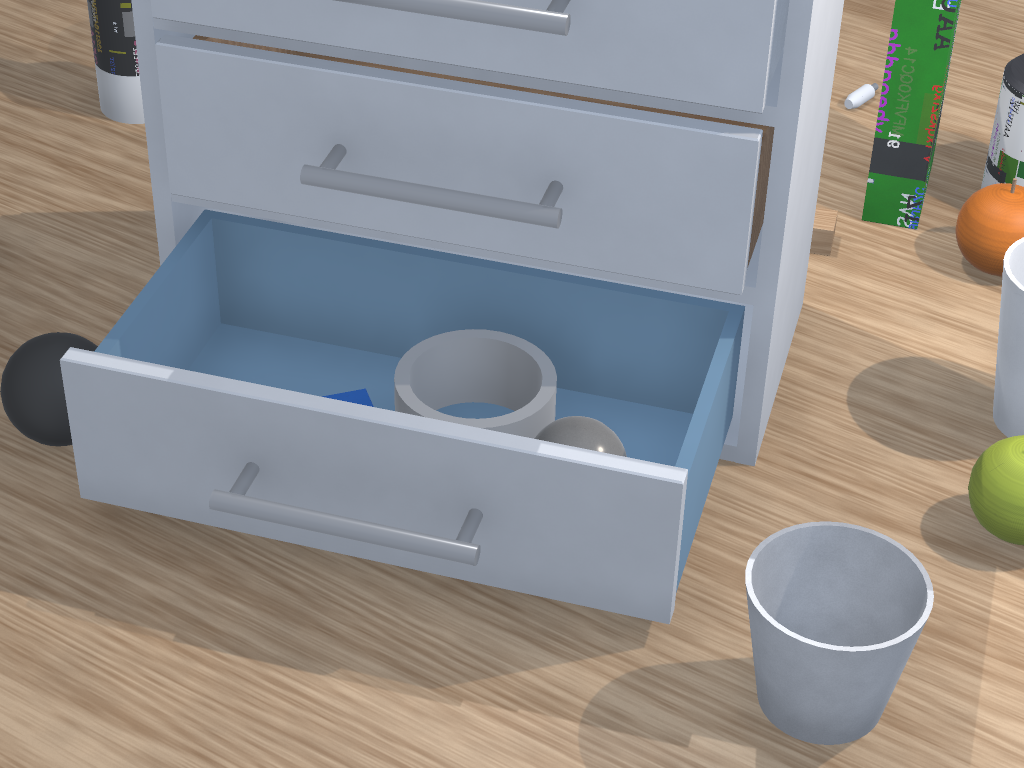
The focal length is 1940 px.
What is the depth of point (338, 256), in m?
1.164
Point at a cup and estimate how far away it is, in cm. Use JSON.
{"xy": [837, 608], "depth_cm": 100.4}
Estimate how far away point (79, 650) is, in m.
1.014
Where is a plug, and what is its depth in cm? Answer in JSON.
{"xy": [860, 96], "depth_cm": 147.8}
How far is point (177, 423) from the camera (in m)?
1.033
